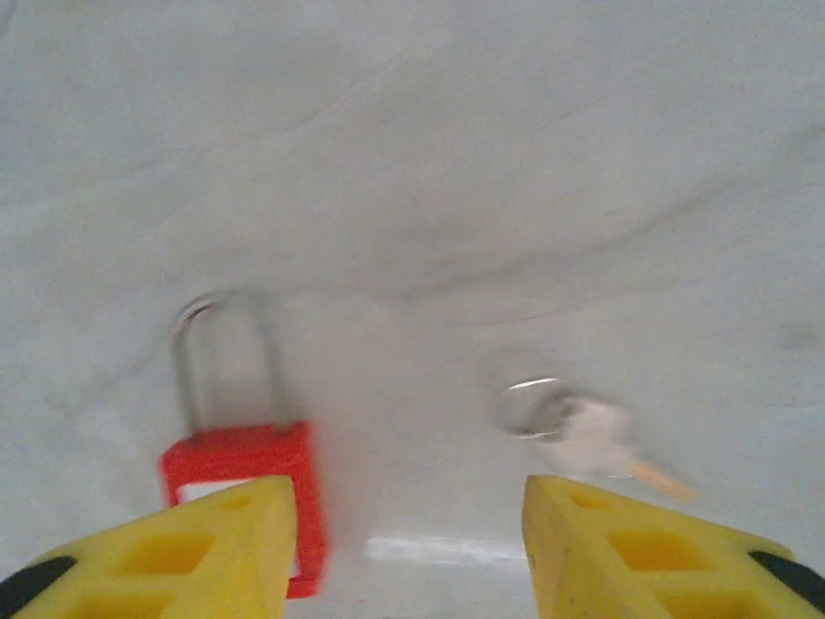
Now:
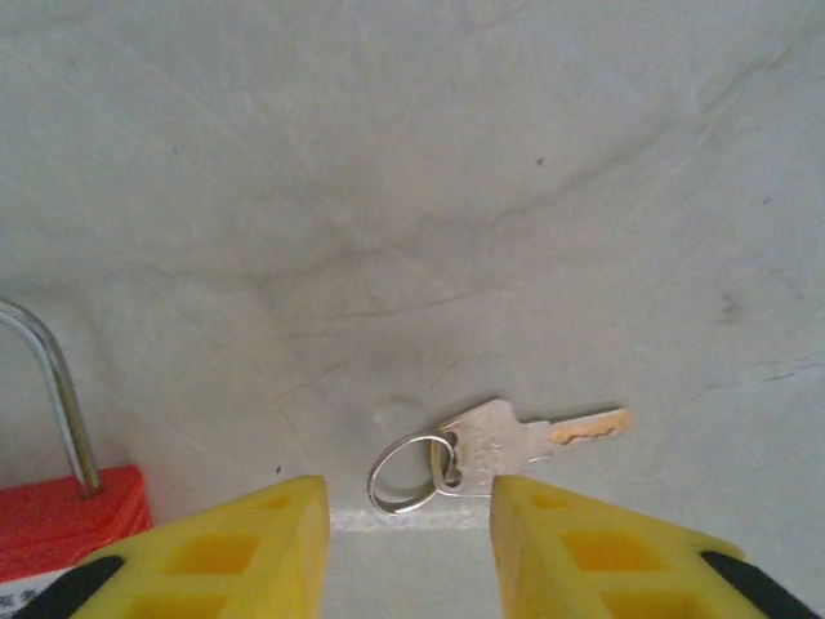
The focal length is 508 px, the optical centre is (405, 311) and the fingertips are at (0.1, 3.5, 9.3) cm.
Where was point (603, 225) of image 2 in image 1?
[672, 260]
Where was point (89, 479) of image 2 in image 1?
[282, 423]
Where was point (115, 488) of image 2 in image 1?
[295, 432]
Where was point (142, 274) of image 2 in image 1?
[324, 287]
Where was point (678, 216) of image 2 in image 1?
[737, 255]
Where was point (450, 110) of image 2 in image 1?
[545, 172]
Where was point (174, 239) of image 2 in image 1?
[346, 263]
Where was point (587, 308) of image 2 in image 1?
[660, 327]
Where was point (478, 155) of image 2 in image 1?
[566, 206]
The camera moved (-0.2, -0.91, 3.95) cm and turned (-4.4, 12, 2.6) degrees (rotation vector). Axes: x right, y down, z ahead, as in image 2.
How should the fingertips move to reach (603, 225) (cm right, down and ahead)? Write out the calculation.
Match in image 1: (672, 260)
Lens distortion: small
Corrected for the turn = (672, 260) rotated by (4.4, -12, -2.6) degrees = (547, 217)
Shift in x = 547 - 603 = -56 px
Pixels from centre = 547 - 405 = 142 px
Depth = (focal length * move right - pixels from centre * move ahead) / shift = (508 * (-0.2) - 142 * 3.95) / (-56) = (-101.6 - 560.9) / (-56) = -662.5 / (-56) = 11.8 cm
Right of the camera = (x - centre x) * depth / focal length = (603 - 405) * 11.8 / 508 = 4.6 cm
Down from the camera = (y - centre y) * depth / focal length = (225 - 311) * 11.8 / 508 = -2.0 cm
From the fingertips = (right, down, depth) - fingertips = (4.6, -2.0, 11.8) - (0.1, 3.5, 9.3) = (4.5, -5.5, 2.5) cm
Would closing now pinch that exact spot? no
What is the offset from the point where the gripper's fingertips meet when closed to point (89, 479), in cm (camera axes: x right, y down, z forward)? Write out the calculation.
Match in image 1: (282, 423)
Lens distortion: small
Corrected for the turn = (282, 423) rotated by (4.4, -12, -2.6) degrees = (169, 398)
Shift in y = 398 - 479 = -81 px
Pixels from centre = 398 - 311 = 87 px
Depth = (focal length * move down - pixels from centre * move ahead) / shift = (508 * (-0.91) - 87 * 3.95) / (-81) = (-462.28 - 343.65) / (-81) = -805.93 / (-81) = 9.9 cm
Right of the camera = (x - centre x) * depth / focal length = (89 - 405) * 9.9 / 508 = -6.2 cm
Down from the camera = (y - centre y) * depth / focal length = (479 - 311) * 9.9 / 508 = 3.3 cm
From the fingertips = (right, down, depth) - fingertips = (-6.2, 3.3, 9.9) - (0.1, 3.5, 9.3) = (-6.3, -0.2, 0.6) cm
Would closing now pinch that exact spot? no
